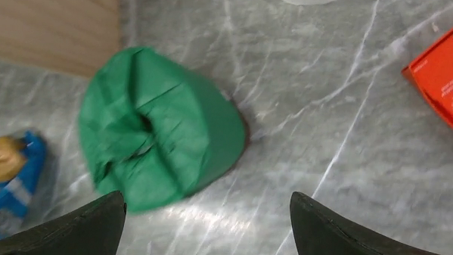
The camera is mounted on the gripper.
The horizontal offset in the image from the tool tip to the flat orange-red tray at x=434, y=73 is 0.18 m to the right.
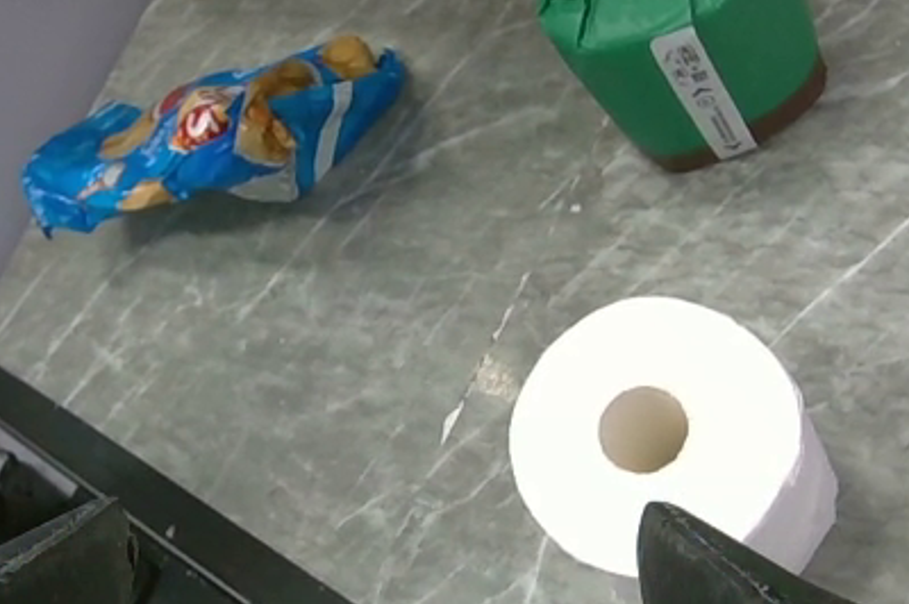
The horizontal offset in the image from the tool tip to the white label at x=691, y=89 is 0.13 m to the right.
